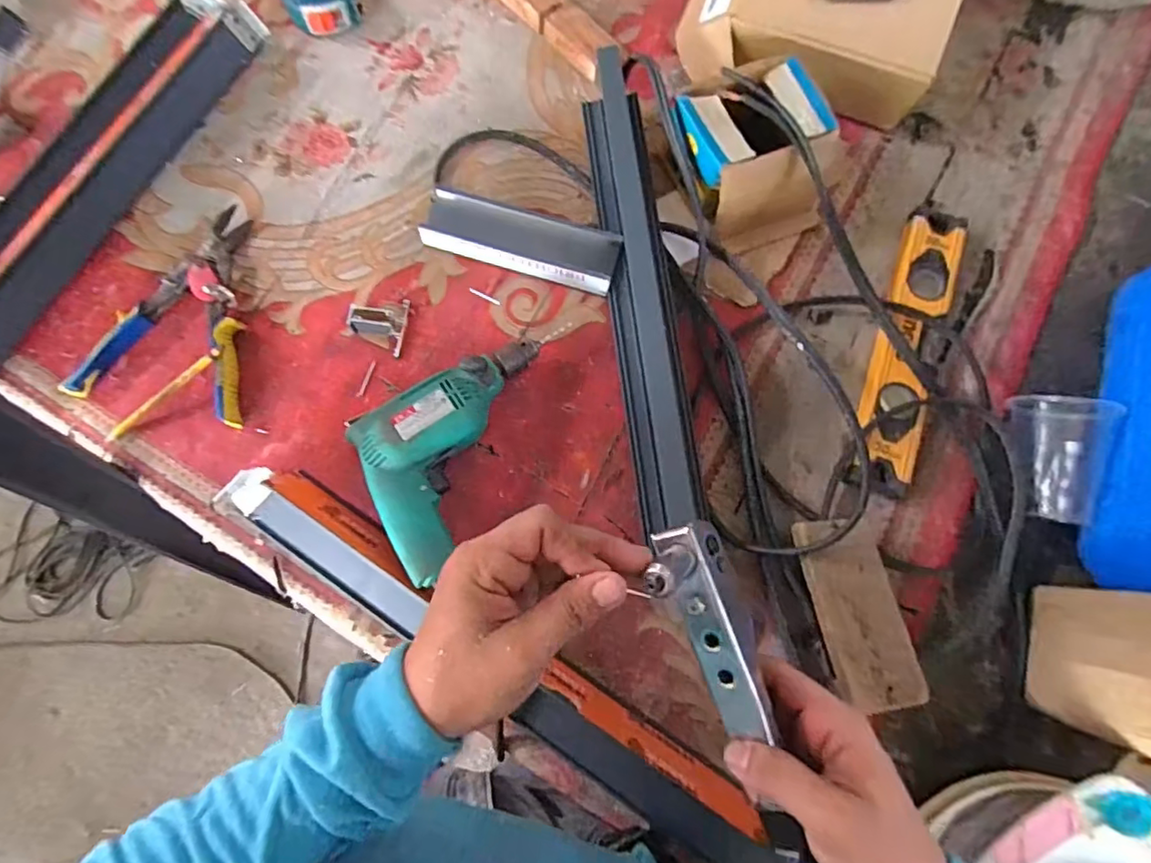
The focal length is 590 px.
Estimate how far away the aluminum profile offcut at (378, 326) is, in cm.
57.5
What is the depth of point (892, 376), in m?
0.553
